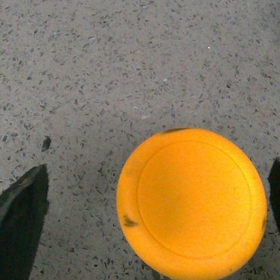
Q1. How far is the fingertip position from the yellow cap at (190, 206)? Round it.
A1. 3 cm, roughly.

